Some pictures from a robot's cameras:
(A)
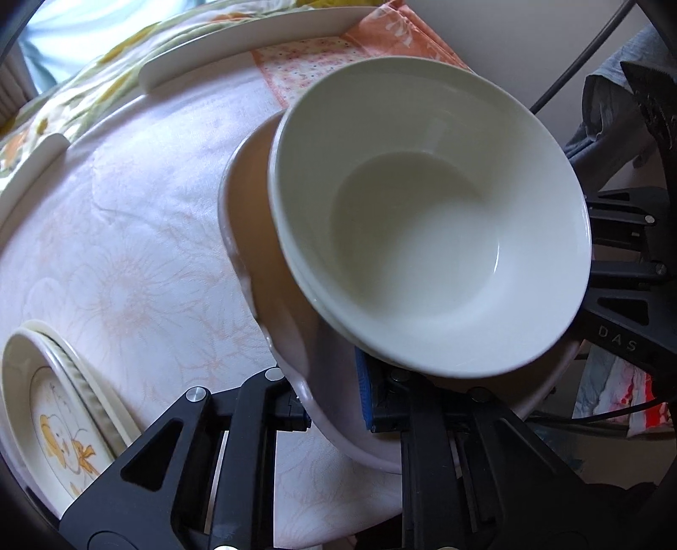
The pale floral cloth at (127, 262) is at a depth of 123 mm.
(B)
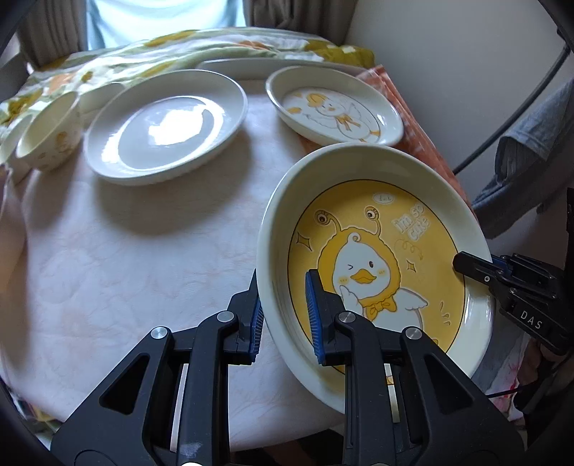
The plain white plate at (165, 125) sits 200 mm from the camera.
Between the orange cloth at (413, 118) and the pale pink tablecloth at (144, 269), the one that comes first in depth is the pale pink tablecloth.
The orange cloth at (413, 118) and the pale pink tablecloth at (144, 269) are 332 mm apart.
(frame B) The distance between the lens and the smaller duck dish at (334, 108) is 264 mm.
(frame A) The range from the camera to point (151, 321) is 117 mm.
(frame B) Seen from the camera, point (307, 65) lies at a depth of 266 mm.
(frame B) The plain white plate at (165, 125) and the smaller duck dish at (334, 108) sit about 211 mm from each other.
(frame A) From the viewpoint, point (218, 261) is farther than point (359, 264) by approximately 20 mm.
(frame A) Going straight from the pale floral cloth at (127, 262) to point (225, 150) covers 97 mm.
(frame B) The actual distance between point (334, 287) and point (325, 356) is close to 66 mm.
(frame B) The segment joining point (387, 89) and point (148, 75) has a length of 586 mm.
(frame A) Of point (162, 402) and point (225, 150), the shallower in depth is point (162, 402).
